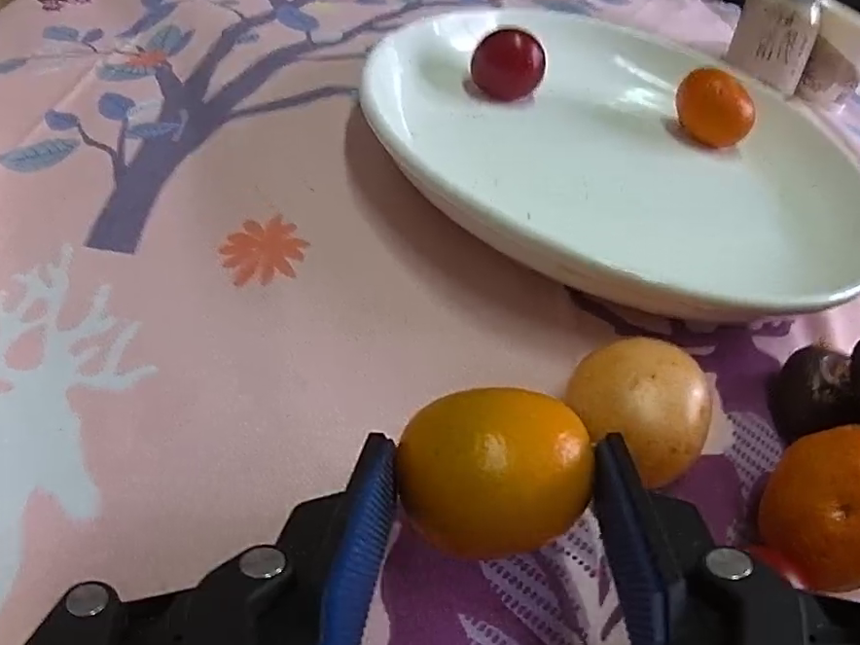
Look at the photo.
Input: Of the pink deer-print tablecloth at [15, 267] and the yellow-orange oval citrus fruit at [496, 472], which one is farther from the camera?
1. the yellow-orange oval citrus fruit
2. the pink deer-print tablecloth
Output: 2. the pink deer-print tablecloth
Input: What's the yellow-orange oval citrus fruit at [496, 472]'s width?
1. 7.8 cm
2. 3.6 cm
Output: 2. 3.6 cm
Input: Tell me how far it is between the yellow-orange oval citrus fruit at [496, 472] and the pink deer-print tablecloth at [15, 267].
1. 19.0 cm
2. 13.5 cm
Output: 1. 19.0 cm
